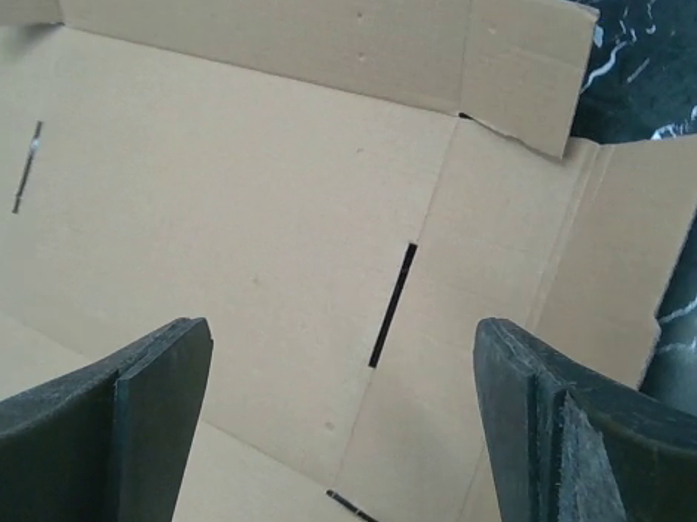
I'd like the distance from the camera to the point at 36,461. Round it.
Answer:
approx. 3 inches
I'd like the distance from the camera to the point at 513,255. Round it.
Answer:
approx. 10 inches
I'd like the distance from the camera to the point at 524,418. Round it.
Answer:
approx. 4 inches
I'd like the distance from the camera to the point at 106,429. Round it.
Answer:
approx. 4 inches
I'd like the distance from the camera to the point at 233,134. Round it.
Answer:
approx. 13 inches
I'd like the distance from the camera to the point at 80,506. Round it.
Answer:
approx. 3 inches
